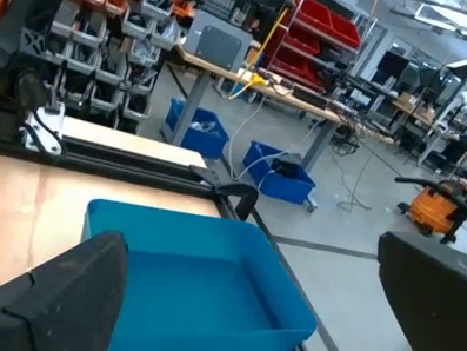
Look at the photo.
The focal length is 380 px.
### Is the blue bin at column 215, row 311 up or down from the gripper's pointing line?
Down

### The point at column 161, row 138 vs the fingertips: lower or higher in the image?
Higher

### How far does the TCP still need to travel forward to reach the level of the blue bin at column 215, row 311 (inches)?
11 inches

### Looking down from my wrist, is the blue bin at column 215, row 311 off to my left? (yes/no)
Yes

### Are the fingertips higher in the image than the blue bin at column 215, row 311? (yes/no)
Yes

